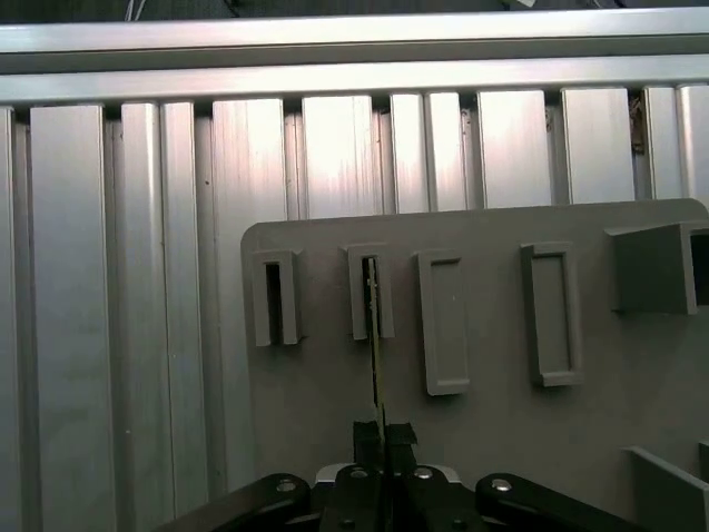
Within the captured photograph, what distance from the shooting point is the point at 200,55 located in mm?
197

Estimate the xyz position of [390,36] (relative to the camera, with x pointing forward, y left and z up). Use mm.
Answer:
(199, -16, 103)

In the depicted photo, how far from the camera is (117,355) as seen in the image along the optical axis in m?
0.190

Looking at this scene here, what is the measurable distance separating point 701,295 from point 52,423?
0.282 metres

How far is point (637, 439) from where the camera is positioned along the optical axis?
0.187 m

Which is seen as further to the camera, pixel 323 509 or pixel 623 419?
pixel 623 419

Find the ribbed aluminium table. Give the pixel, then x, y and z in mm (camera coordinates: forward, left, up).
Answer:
(110,277), at (192, 107, -5)

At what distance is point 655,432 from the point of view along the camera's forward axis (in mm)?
188

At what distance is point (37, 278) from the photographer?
0.622 feet

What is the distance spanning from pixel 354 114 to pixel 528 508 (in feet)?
0.540

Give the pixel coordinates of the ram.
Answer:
(376, 343)

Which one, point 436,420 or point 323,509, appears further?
point 436,420

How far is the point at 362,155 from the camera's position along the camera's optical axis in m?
0.198

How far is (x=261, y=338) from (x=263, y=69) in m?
0.121

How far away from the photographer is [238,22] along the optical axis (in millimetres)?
198

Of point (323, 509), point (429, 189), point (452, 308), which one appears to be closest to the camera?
point (323, 509)

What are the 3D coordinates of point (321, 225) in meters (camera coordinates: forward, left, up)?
(0.187, 0.014, 0.017)

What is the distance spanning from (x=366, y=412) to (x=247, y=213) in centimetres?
10.0

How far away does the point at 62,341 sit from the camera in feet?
0.618
